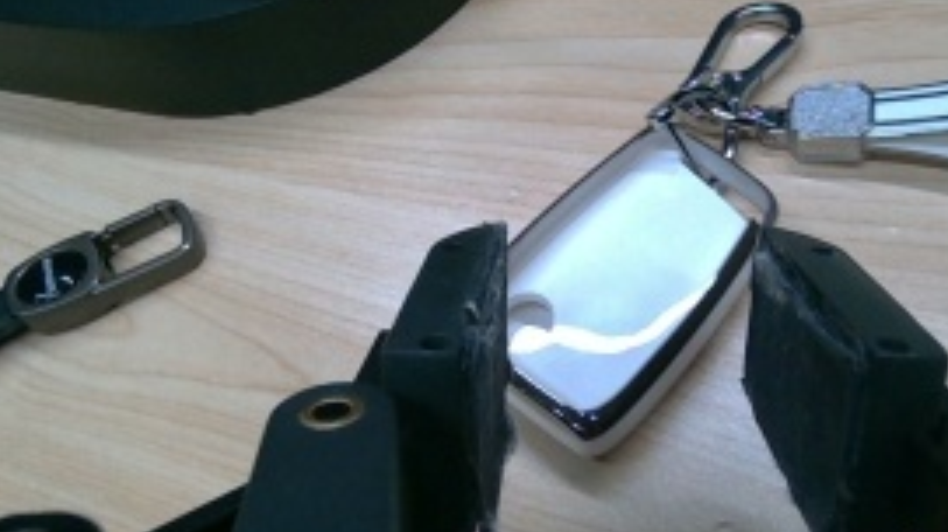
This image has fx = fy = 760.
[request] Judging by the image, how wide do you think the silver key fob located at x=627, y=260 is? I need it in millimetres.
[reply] 41 millimetres
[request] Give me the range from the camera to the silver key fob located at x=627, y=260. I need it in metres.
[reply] About 0.147 metres.
